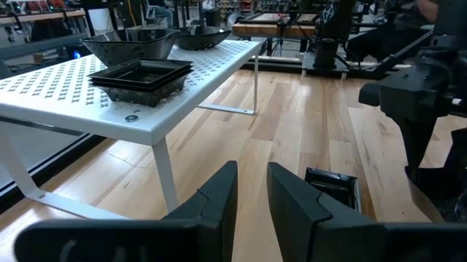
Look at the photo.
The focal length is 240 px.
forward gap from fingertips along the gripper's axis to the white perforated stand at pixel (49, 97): 4.4 in.
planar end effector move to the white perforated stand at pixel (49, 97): Left 7.0 in and up 0.6 in.
